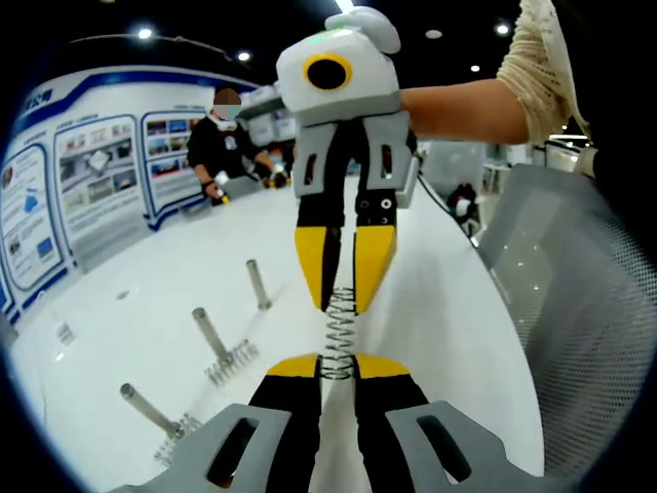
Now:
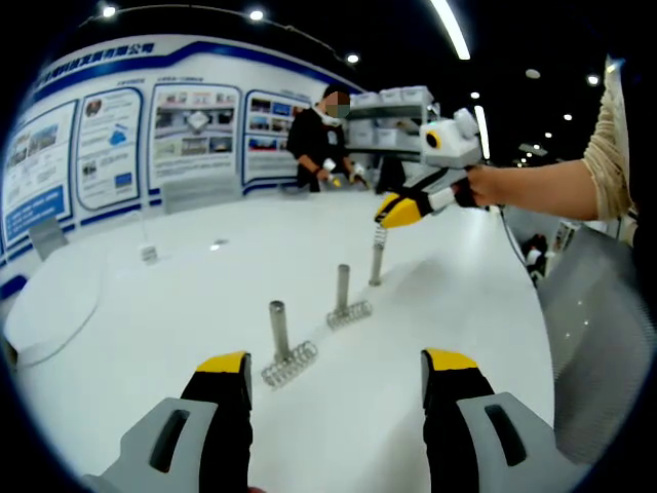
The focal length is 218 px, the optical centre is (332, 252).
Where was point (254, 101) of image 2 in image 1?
[149, 124]
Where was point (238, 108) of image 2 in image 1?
[135, 136]
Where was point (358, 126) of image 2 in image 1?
[258, 124]
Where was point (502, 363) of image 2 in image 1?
[455, 374]
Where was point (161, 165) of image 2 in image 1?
[74, 220]
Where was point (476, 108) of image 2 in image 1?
hidden
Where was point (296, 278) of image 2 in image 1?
[183, 324]
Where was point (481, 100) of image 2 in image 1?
hidden
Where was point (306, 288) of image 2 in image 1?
[192, 334]
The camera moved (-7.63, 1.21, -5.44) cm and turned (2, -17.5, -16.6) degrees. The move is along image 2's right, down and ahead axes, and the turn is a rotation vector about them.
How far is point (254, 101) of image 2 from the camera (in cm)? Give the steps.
In image 1: (149, 124)
Lens distortion: too large to triangulate
Depth ≈ 182.5 cm
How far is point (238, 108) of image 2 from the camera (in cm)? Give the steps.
In image 1: (135, 136)
Lens distortion: too large to triangulate
Depth ≈ 173.9 cm
